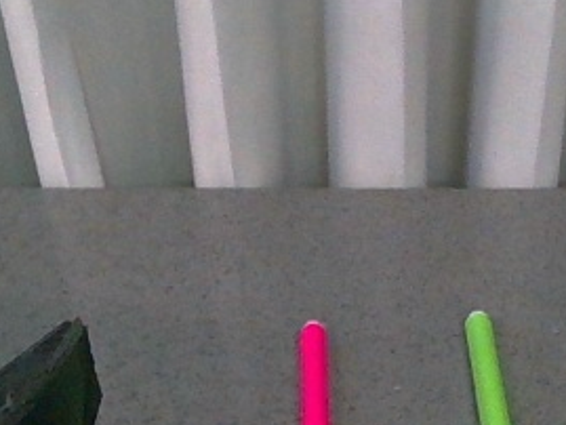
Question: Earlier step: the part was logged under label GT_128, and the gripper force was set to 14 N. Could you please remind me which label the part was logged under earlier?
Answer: The part was logged under label GT_128.

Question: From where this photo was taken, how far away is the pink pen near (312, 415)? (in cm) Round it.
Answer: Depth: 44 centimetres.

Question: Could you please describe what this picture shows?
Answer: A bright pink stick-like object and a bright green one lie on a speckled grey surface, with pale pleated material behind them and a dark object at the lower left.

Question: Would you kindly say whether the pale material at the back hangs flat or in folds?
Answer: It hangs in vertical folds.

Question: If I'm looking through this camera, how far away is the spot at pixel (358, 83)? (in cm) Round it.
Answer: Its depth is about 62 centimetres.

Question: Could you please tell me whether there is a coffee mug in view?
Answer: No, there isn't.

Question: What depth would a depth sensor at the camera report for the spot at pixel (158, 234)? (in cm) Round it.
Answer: 62 centimetres or so.

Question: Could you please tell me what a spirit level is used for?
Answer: A spirit level is used to check whether a surface is perfectly horizontal or vertical.

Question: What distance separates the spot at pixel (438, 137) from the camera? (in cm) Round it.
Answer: Maybe 67 centimetres.

